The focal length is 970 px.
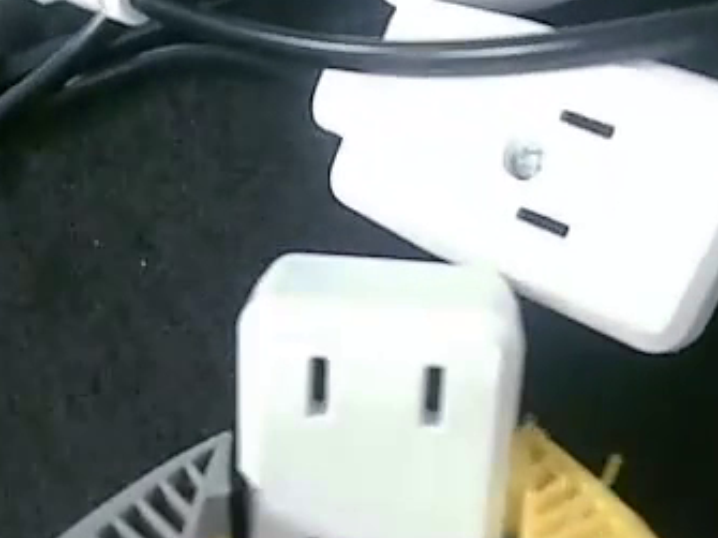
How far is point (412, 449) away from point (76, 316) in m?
0.08

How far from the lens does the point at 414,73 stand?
124 mm

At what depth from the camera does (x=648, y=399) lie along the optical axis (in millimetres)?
137

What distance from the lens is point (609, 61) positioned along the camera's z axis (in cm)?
11.8

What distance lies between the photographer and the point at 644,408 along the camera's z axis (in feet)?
0.45

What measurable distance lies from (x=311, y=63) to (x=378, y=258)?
0.03 m

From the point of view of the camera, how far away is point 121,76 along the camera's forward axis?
16.2 centimetres

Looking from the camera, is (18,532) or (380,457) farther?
(18,532)

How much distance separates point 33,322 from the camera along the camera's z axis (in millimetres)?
168

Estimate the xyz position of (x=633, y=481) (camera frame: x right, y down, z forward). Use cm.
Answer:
(3.8, 3.0, 13.7)

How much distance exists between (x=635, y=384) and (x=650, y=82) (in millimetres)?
43

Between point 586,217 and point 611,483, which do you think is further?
point 611,483

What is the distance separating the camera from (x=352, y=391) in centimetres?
10.9

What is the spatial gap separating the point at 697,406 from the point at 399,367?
0.163 ft

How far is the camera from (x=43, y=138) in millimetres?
167

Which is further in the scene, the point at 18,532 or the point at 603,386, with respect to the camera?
the point at 18,532

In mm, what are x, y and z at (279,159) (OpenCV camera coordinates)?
(-13, -17, 154)
